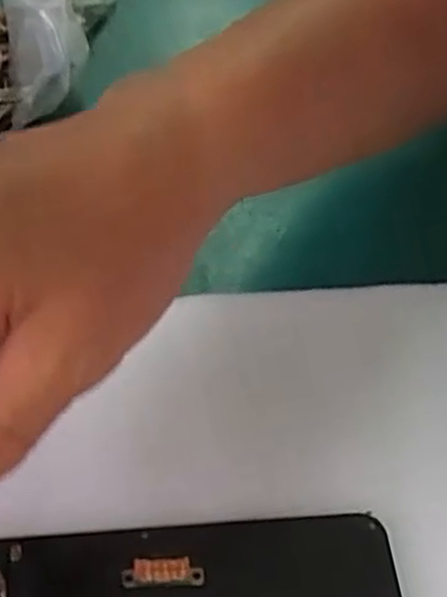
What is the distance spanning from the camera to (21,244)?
179 millimetres

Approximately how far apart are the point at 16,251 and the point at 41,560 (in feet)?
0.34

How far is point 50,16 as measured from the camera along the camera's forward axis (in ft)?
1.18

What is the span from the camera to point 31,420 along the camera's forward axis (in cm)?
18.8

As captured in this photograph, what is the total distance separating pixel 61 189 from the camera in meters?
0.18

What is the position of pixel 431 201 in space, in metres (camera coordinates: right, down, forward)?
(0.137, -0.063, 0.543)

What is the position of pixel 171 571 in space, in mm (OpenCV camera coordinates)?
(-15, 79, 224)

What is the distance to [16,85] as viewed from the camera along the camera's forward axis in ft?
1.17

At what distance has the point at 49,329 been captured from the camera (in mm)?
186

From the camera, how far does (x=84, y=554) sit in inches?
9.24

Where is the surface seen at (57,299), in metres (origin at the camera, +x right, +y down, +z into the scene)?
(-0.040, 0.000, 0.185)

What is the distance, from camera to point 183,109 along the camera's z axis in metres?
0.21

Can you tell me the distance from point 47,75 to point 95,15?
8.9 cm

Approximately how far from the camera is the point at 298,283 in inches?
21.59

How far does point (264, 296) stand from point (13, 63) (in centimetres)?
16.8
